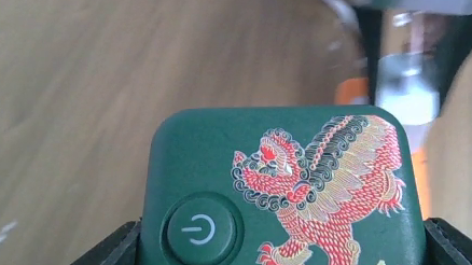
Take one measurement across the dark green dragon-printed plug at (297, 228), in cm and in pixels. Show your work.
Actual span ≈ 5.4 cm
Opposite edges: (140, 228), (421, 228)
Apparent span = 421 − 140 = 281 px
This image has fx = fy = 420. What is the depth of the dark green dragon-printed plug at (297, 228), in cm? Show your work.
Depth = focal length × actual span / apparent span = 420 × 5.4 / 281 = 8.1 cm
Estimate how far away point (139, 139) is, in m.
0.293
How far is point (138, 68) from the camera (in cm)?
32.3
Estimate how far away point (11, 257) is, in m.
0.258
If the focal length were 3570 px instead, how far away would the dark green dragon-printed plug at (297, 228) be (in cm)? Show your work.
Depth = focal length × actual span / apparent span = 3570 × 5.4 / 281 = 68.6 cm
